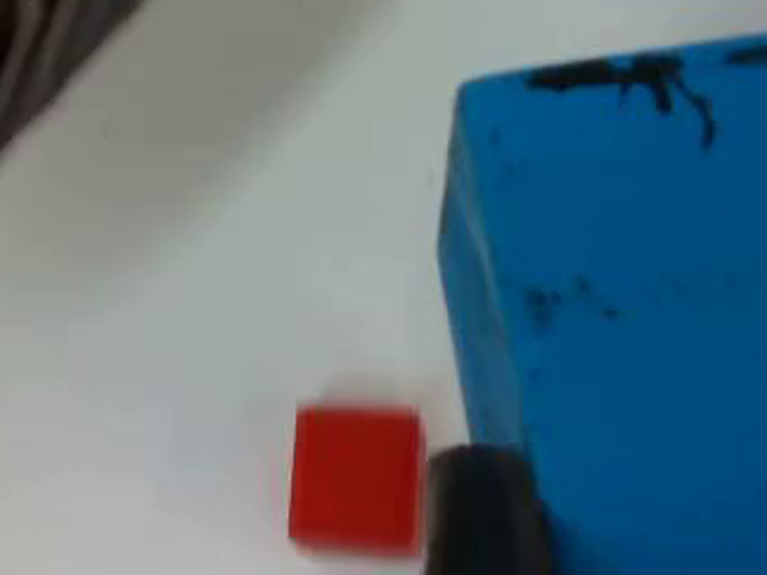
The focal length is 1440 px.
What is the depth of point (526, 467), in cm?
10.8
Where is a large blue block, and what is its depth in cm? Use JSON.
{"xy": [751, 268], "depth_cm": 11.1}
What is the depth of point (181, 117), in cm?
39.2
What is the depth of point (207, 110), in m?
0.392
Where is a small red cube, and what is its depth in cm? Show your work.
Position in the image: (356, 474)
Opposite edges: (353, 552), (361, 408)
Size in the image = sqrt((361 - 353)^2 + (552 - 408)^2) = 144 px
Real size: about 3.2 cm
Distance from the camera = focal length * real size / size in the image = 1440 * 3.2 / 144 = 32.0 cm
